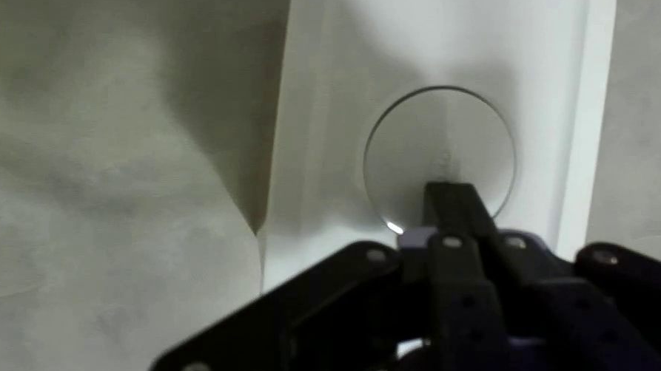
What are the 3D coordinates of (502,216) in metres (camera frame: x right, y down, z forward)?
(0.060, 0.011, 0.188)

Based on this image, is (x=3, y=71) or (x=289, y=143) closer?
(x=289, y=143)

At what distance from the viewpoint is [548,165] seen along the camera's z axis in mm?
186

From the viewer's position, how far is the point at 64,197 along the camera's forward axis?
0.31 metres

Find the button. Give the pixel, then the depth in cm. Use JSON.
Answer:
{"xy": [430, 138], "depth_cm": 18.3}

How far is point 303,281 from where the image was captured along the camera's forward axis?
0.11m

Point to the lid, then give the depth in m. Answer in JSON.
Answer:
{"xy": [452, 0], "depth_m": 0.175}

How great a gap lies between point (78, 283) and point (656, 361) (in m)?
0.30

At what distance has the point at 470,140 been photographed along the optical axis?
0.18 metres

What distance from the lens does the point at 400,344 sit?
127mm

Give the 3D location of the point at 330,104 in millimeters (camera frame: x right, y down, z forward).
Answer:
(0, -27, 181)

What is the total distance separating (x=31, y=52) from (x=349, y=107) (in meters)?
0.20

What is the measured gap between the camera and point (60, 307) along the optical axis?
31.6 cm

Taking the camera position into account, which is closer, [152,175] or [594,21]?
[594,21]

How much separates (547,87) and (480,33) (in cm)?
3.0

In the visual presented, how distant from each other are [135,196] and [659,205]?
0.35 meters

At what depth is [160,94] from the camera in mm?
307

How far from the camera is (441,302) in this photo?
0.10 m

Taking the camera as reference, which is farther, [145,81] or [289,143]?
[145,81]
